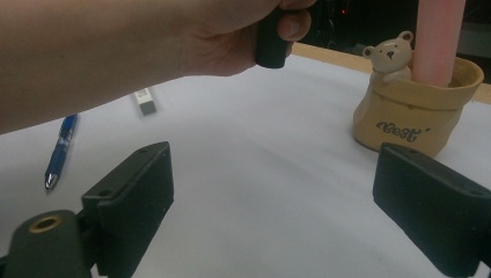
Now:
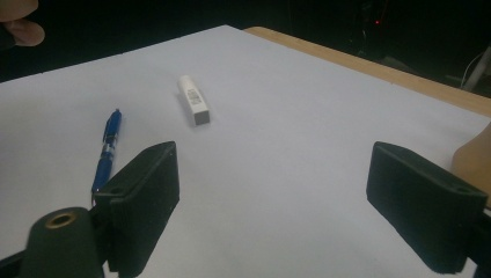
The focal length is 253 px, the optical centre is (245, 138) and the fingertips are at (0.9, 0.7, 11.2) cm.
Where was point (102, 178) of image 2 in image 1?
[55, 164]
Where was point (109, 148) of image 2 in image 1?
[63, 141]
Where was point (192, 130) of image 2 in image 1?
[141, 119]
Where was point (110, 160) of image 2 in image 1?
[64, 151]
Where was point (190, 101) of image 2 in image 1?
[137, 94]
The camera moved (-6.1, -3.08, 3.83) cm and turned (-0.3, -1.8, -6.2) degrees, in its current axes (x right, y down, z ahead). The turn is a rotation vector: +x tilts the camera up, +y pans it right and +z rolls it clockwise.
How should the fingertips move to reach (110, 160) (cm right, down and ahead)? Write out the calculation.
In image 1: (64, 151)
Lens distortion: small
Corrected for the turn = (64, 151) rotated by (0.3, 1.8, 6.2) degrees = (75, 131)
Shift in x = 75 - 110 = -35 px
Pixels from centre = 75 - 245 = -170 px
Depth = (focal length · move right - pixels from centre · move ahead) / shift = (253 · (-6.1) - (-170) · 3.83) / (-35) = (-1543.3 - (-651.1)) / (-35) = -892.2 / (-35) = 25.5 cm
Right of the camera = (x - centre x) · depth / focal length = (110 - 245) · 25.5 / 253 = -13.6 cm
Down from the camera = (y - centre y) · depth / focal length = (160 - 138) · 25.5 / 253 = 2.2 cm
Offset = (right, down, depth) - fingertips = (-13.6, 2.2, 25.5) - (0.9, 0.7, 11.2) = (-14.5, 1.5, 14.3) cm
Between the fingers? no
